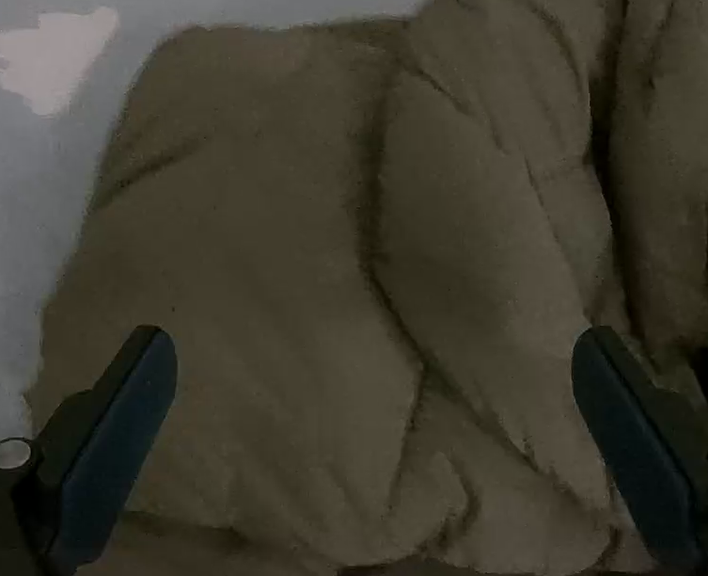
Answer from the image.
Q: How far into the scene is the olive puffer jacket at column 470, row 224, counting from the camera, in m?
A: Around 0.155 m
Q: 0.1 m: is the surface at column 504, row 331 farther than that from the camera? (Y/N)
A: Y
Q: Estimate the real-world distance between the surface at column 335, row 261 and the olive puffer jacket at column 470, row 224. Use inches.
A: Around 1.6 in
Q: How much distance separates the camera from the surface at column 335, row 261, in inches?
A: Around 6.5 in
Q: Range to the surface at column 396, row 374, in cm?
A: Around 15.9 cm
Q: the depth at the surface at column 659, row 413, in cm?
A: Around 8.3 cm
